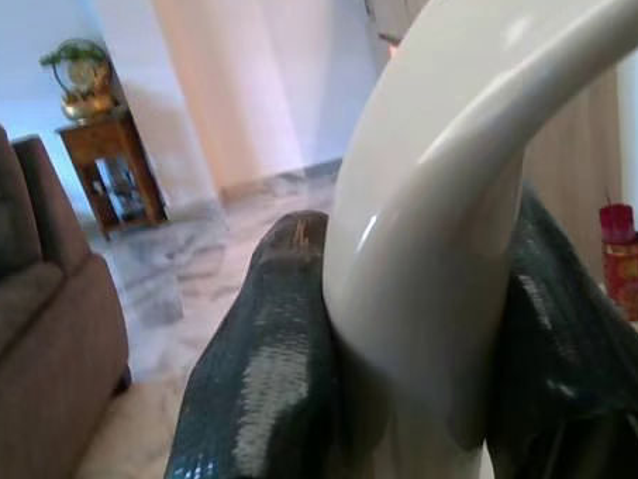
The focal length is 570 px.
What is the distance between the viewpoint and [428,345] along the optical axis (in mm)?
61

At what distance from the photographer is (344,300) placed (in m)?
0.063

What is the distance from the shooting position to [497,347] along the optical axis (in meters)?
0.065

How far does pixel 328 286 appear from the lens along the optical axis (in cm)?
6.7

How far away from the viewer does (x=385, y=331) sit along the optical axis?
0.061m

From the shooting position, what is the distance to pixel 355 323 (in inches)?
2.48
